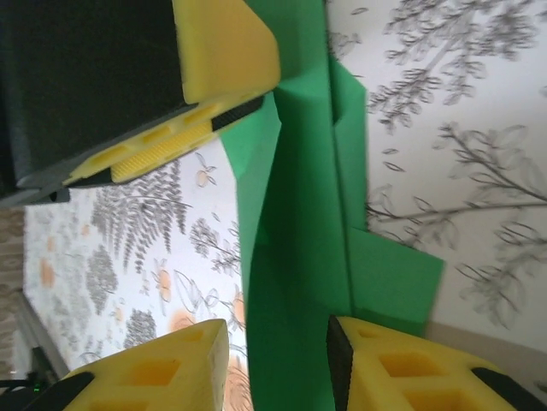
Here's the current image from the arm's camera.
Query: how much to nudge the hand left or right for the paper @ 299,241
(Unit: centimeters) Tell me briefly.
Result: Probably 0.7 cm to the right.
Query: Given the gripper's current pointing direction, how far ahead of the fingertips is the paper @ 299,241 (centimeters)? Tell me briefly.
Result: 2.6 cm forward.
Query: Before grasping, in my camera's picture, do I need to go up or down to point straight at the paper @ 299,241? Tell me briefly.
Result: Should be up.
